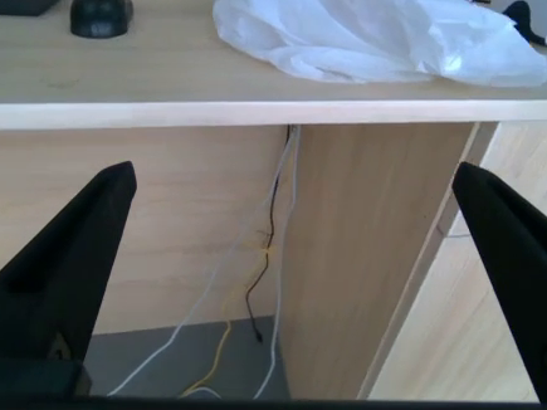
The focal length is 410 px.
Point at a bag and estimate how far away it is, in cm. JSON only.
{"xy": [341, 27], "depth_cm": 31.4}
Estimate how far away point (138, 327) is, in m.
1.192
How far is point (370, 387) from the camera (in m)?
0.623
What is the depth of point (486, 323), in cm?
55.8
